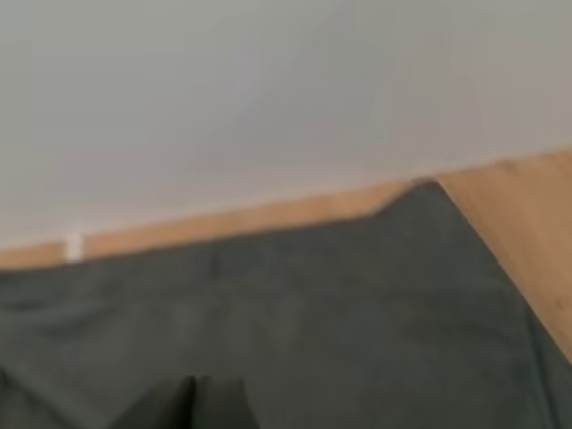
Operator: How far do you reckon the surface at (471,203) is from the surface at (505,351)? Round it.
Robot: 14 centimetres
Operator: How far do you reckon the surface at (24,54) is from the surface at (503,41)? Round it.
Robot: 31 centimetres
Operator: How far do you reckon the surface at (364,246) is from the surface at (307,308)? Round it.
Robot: 7 centimetres
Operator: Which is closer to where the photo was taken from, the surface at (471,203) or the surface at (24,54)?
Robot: the surface at (24,54)
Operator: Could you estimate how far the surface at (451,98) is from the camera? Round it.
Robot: 50 centimetres
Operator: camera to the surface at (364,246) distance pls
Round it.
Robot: 48 centimetres
